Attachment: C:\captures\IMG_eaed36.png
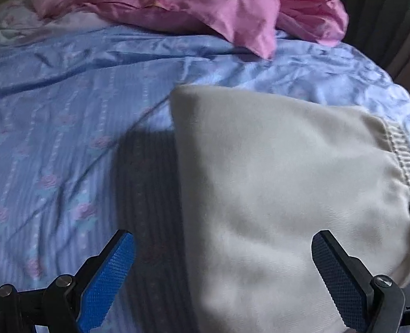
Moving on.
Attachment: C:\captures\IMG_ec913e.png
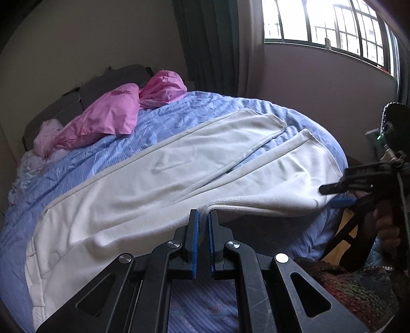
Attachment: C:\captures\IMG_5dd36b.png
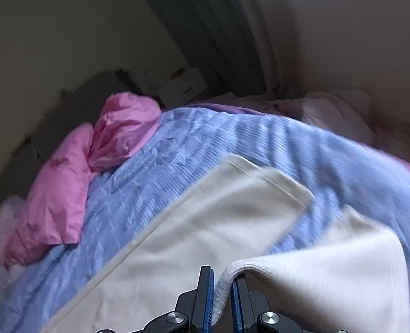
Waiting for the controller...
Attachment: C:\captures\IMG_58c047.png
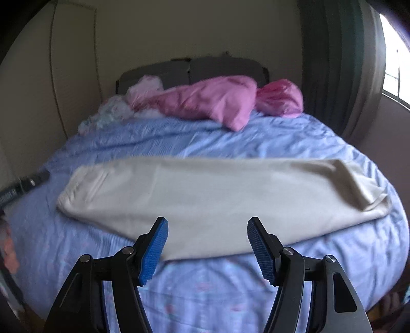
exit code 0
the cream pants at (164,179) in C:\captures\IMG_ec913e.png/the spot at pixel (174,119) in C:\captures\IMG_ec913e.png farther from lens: spot at pixel (174,119) in C:\captures\IMG_ec913e.png
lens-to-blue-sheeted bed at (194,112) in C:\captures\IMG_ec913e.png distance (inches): 24.6
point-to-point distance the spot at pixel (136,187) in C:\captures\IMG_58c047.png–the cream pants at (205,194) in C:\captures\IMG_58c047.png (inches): 6.2
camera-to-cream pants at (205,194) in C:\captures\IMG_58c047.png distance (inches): 13.1
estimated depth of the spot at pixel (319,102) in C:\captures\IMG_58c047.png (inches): 55.0
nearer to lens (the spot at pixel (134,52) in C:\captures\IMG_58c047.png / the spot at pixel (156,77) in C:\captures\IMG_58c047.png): spot at pixel (156,77) in C:\captures\IMG_58c047.png
